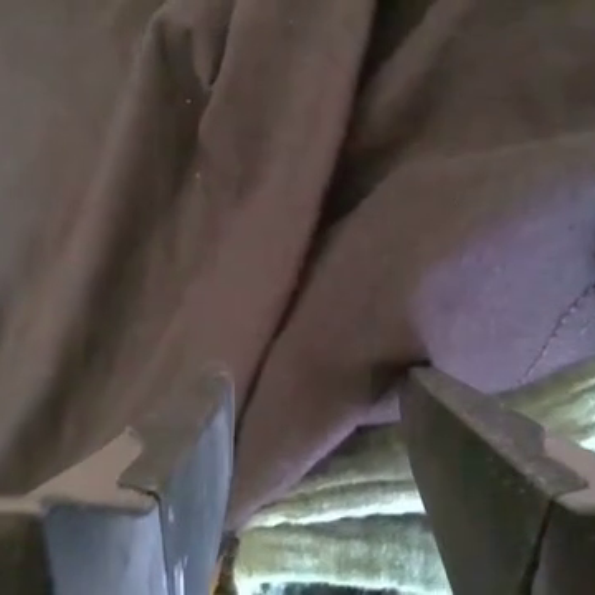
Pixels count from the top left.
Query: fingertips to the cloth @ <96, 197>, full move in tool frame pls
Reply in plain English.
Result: It's 2.8 in left, 1.0 in up and 3.3 in forward.
